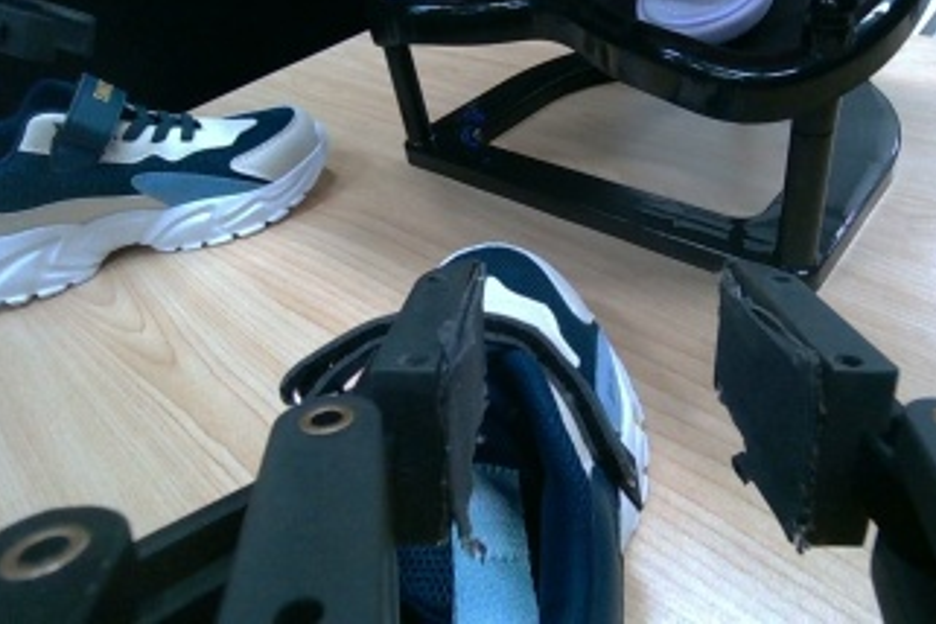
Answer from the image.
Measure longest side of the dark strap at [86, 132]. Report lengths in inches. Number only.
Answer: 1.9
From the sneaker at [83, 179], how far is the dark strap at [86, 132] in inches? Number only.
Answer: 1.0
